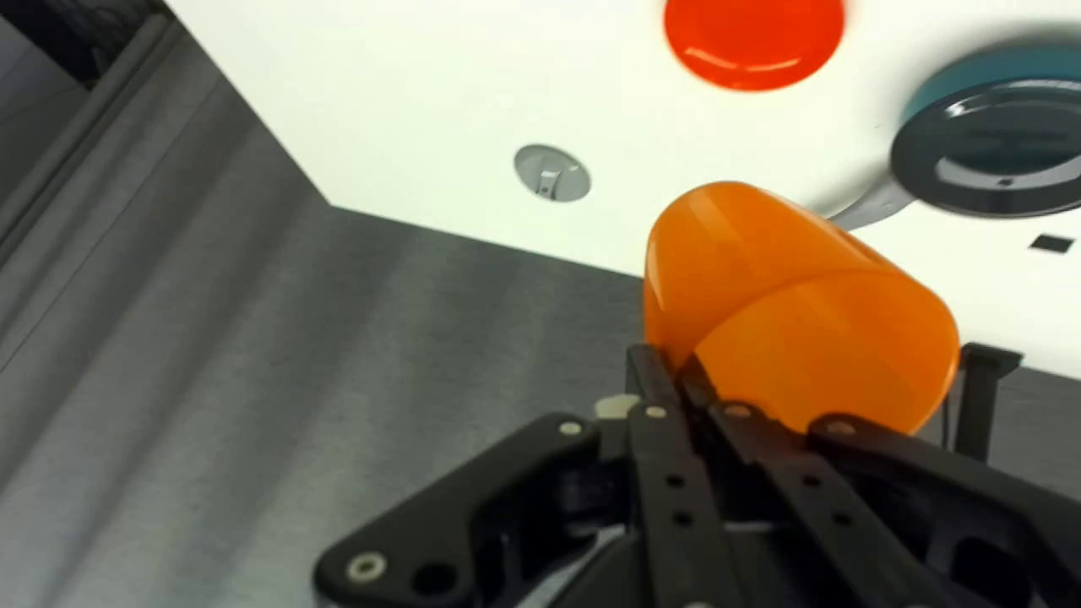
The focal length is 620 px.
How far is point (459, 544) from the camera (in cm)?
9.1
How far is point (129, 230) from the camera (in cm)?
137.2
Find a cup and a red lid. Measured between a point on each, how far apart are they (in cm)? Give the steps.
Cup: pixel (751, 244), depth ~ 16.0 cm
Red lid: pixel (755, 43), depth ~ 34.8 cm
Difference across the image ~ 14.7 cm
Depth difference = 34.8 - 16.0 = 18.8 cm
Straight-line distance = sqrt(difference across the image**2 + depth difference**2) = sqrt(14.7**2 + 18.8**2) = 23.9 cm
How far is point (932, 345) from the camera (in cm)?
17.1
